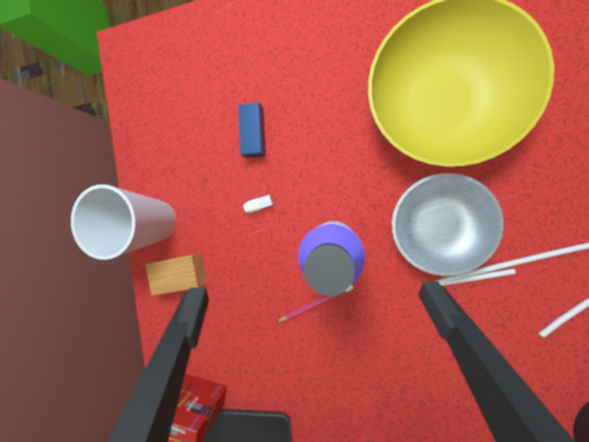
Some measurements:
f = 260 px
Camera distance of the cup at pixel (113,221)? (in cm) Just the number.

30.7

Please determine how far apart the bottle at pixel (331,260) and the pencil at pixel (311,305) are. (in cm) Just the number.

17.0

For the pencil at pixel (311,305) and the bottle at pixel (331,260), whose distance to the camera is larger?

pencil

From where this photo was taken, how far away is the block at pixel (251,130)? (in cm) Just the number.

29.6

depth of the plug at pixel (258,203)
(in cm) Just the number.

30.4

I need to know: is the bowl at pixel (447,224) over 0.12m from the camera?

Yes.

